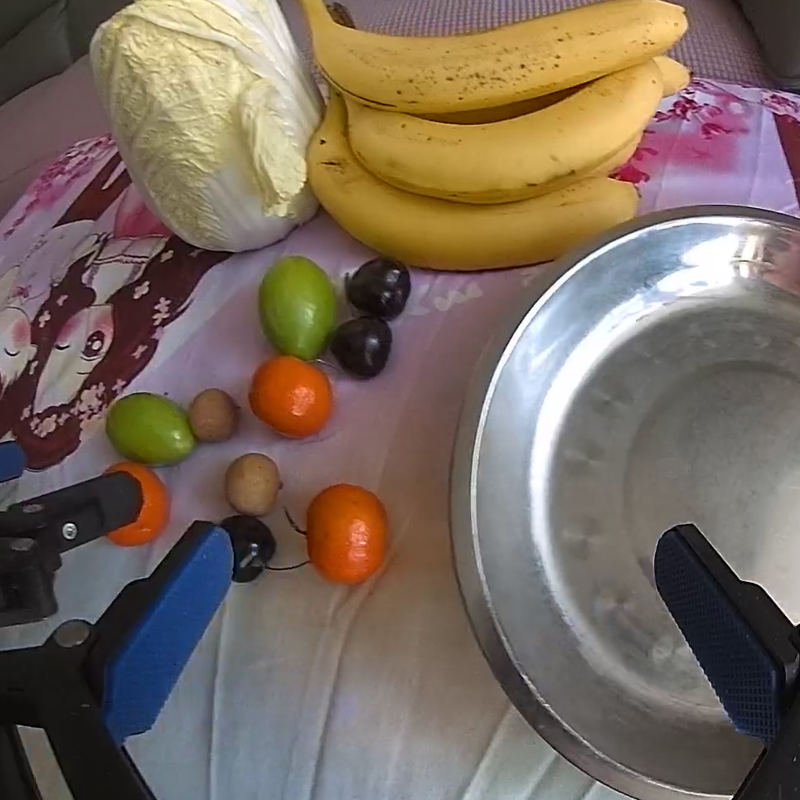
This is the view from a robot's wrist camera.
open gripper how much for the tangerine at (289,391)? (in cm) 3.7 cm
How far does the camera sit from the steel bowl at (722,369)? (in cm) 19.8 cm
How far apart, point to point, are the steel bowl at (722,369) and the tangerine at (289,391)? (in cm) 18.5 cm
